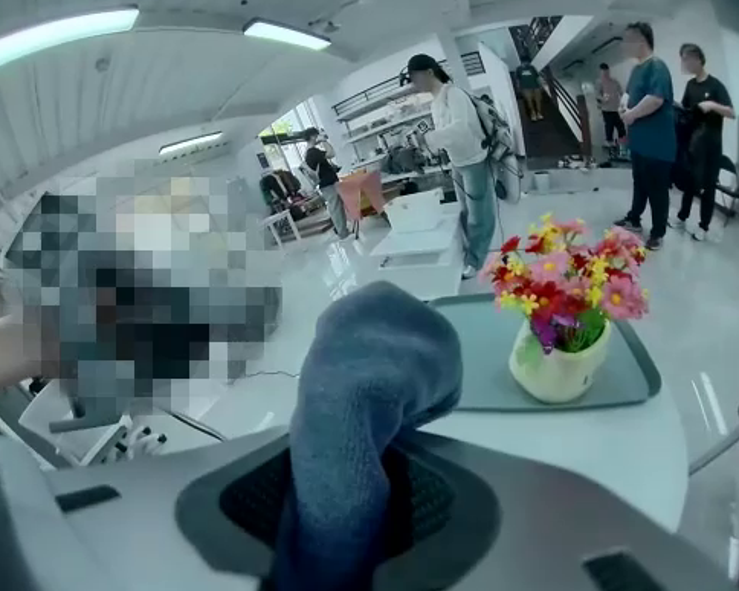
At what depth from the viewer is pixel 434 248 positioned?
1.288 m

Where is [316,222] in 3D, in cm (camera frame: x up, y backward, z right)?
(138.2, -416.0, -95.9)

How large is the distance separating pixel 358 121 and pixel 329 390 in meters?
4.356

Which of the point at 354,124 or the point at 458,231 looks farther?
the point at 354,124

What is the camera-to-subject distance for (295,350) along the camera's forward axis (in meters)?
1.570

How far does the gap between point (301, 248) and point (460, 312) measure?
3494mm

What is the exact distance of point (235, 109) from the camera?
287.9 cm

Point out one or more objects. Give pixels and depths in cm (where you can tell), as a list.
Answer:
- light pot (559, 358)
- cloth (361, 381): 7.7 cm

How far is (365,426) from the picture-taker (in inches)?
2.76

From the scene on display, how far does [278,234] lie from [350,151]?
6.244ft

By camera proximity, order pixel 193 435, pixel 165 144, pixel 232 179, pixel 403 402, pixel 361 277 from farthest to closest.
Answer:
pixel 232 179, pixel 165 144, pixel 361 277, pixel 193 435, pixel 403 402

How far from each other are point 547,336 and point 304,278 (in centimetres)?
256.5

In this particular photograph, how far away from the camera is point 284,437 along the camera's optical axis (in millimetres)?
75

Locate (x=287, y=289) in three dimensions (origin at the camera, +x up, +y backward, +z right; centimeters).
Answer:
(7.5, -246.4, -90.4)

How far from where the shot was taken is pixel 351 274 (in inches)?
91.34

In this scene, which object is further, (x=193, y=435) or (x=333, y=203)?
(x=333, y=203)

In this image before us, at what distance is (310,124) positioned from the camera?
441.7cm

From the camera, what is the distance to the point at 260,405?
121.3cm
